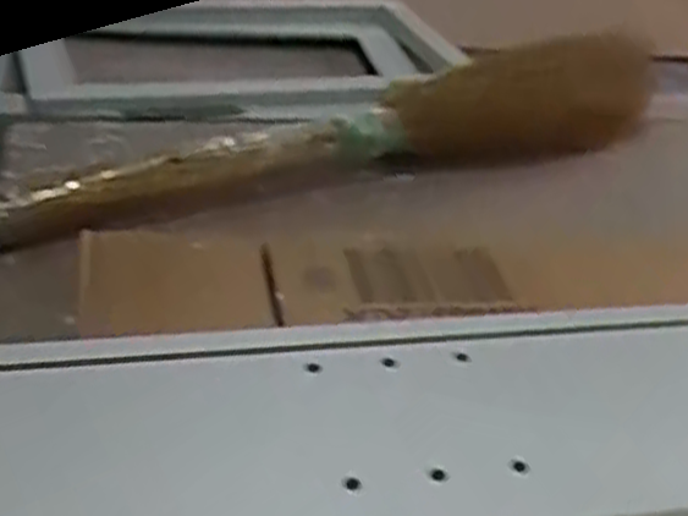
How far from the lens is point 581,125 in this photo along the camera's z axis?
0.883 m

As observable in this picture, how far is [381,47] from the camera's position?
41.40 inches

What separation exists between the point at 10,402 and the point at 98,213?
0.232 metres

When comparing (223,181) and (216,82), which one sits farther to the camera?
(216,82)

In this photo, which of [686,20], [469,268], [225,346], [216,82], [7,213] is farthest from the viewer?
[686,20]

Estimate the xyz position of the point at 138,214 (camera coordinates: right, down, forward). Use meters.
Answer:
(-0.130, -0.028, 0.619)

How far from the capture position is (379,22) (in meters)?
1.022

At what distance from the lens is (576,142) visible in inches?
34.77

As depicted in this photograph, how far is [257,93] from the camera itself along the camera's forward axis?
0.835 meters

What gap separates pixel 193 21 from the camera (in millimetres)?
647

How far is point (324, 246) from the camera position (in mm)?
620

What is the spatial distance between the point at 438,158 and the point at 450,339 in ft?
1.315

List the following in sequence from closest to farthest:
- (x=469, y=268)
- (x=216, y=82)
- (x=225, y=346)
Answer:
(x=225, y=346), (x=469, y=268), (x=216, y=82)

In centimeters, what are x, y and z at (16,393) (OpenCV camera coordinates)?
(-12.9, 5.3, 38.2)

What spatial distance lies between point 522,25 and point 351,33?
19.4 centimetres

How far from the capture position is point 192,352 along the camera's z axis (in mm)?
392

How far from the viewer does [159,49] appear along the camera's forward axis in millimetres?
606

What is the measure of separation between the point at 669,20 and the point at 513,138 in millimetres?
412

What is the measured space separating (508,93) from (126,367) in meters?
0.519

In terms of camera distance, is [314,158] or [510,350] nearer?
[510,350]

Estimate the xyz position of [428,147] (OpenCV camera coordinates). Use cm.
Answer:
(6.8, -8.9, 78.5)

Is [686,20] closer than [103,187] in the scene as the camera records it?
No

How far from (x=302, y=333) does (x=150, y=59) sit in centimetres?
26.6
